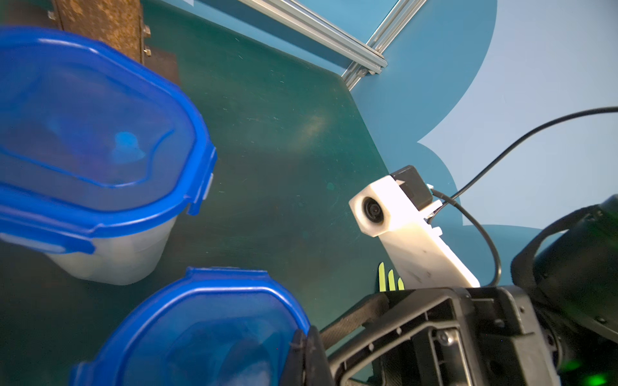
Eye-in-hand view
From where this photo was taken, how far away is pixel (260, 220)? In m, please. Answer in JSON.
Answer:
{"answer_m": 0.258}
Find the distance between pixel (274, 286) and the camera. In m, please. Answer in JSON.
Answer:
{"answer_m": 0.107}
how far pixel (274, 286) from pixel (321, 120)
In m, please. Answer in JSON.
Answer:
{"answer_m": 0.356}
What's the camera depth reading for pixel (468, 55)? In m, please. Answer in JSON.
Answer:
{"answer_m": 0.427}
